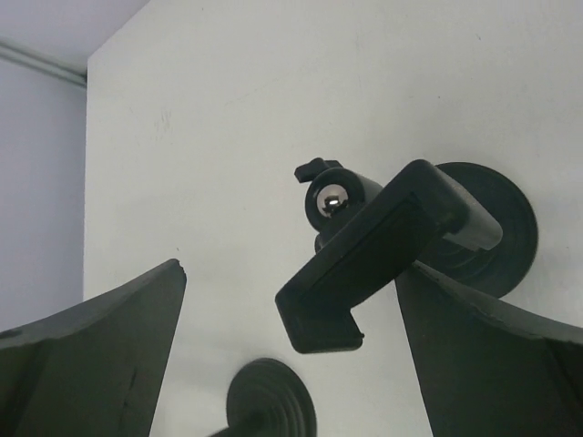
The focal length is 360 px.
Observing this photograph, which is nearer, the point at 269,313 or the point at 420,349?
the point at 420,349

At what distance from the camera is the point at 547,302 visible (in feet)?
0.779

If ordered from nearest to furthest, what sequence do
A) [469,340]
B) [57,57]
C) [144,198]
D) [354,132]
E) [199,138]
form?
1. [469,340]
2. [354,132]
3. [199,138]
4. [144,198]
5. [57,57]

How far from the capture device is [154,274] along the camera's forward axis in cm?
12.3

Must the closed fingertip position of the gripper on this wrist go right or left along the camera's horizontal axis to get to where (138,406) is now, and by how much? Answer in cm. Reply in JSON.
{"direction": "left", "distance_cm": 4.5}

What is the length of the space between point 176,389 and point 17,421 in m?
0.456

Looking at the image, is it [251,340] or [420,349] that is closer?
[420,349]

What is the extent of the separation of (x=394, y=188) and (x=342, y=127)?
25.2cm

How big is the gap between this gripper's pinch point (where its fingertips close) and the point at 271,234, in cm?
23.9

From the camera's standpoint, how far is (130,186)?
0.578 meters

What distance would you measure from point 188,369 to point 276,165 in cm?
28.4

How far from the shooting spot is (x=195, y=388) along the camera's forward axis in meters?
0.443

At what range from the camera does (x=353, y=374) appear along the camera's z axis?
318 mm

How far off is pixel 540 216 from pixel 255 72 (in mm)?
331

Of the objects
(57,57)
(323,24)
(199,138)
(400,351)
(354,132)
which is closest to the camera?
(400,351)

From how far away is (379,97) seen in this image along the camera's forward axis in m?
0.324

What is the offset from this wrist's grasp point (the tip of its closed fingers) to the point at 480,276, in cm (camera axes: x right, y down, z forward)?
(13.5, 2.0, 10.2)

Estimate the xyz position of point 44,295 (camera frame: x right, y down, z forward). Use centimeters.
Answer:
(-47.2, 13.7, 66.8)

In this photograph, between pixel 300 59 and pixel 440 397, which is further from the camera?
pixel 300 59

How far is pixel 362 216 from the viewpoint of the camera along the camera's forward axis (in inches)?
4.40

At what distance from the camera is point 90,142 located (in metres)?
0.685

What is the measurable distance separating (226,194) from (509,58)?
12.26 inches

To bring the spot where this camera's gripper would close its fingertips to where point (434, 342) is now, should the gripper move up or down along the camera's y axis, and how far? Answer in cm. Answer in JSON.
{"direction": "down", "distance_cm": 1.9}

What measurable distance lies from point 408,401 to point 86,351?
0.277 m

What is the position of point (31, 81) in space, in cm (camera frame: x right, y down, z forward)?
(-51.8, -28.1, 69.7)

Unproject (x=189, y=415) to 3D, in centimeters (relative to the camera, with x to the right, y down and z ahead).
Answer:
(-13.0, 24.4, 44.6)

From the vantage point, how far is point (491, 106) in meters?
0.267
